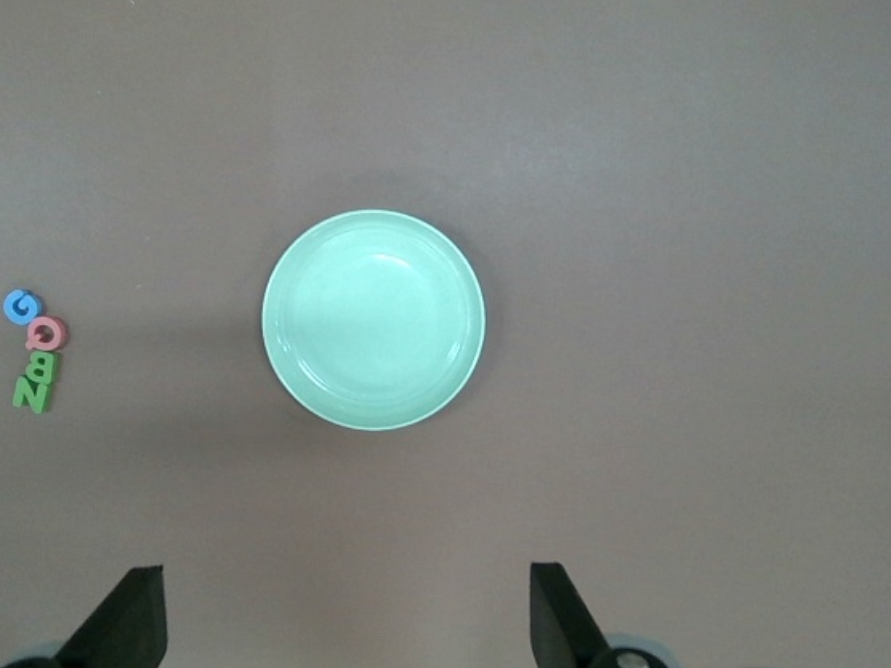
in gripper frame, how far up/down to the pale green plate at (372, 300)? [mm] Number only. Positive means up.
58
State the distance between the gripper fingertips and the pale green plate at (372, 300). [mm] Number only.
419
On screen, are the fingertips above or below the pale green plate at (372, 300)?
below
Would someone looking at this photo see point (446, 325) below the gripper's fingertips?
no
